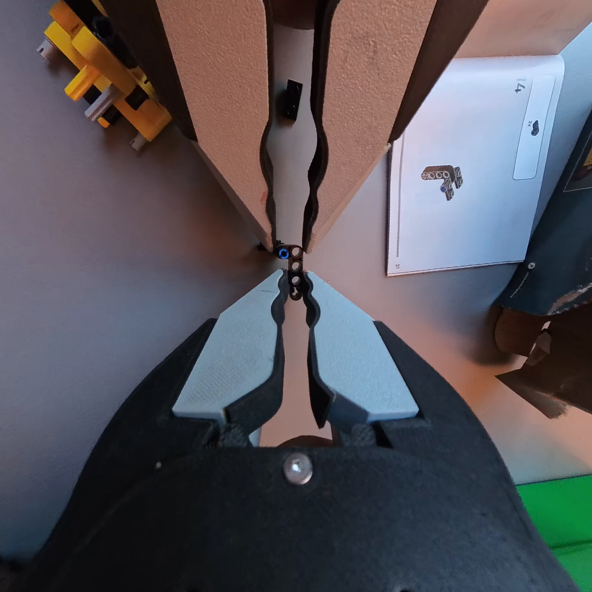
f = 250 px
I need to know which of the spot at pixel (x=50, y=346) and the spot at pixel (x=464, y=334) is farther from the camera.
The spot at pixel (x=464, y=334)
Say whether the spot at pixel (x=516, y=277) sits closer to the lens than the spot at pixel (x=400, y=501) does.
No
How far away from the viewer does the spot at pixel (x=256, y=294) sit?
4.3 inches
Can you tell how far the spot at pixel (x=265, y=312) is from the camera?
3.9 inches
